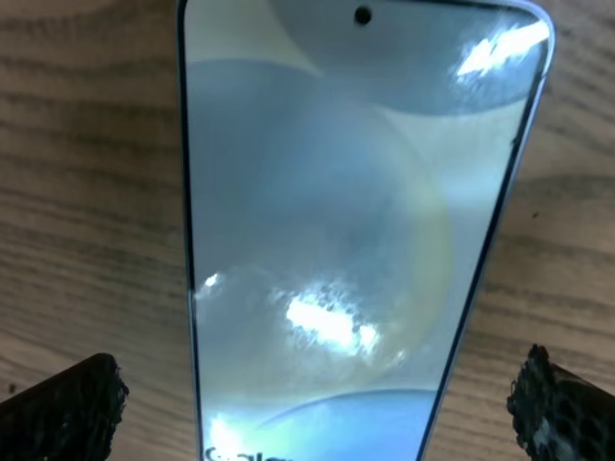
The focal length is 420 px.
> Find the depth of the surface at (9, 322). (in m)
Depth: 0.137 meters.
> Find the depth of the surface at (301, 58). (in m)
Depth: 0.084 meters.
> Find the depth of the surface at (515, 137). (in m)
Depth: 0.086 meters.
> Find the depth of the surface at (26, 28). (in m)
Depth: 0.097 meters.
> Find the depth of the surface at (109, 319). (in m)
Depth: 0.132 meters.
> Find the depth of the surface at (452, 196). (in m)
Depth: 0.093 meters.
